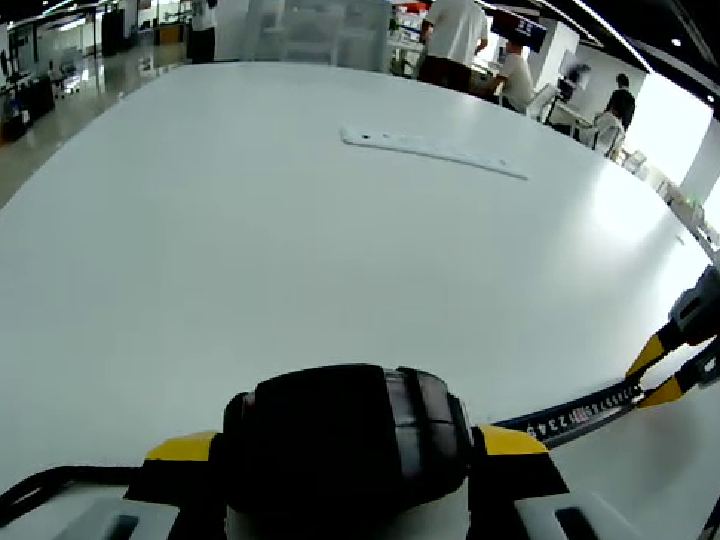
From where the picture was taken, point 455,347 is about 18.6 centimeters away.
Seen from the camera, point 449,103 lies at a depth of 62.6 centimeters.
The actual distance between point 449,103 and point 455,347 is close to 63.1 centimeters.
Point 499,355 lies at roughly 18.7 centimeters from the camera.
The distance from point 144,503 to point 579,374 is 25.8 centimeters.
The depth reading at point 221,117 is 37.2 centimeters.
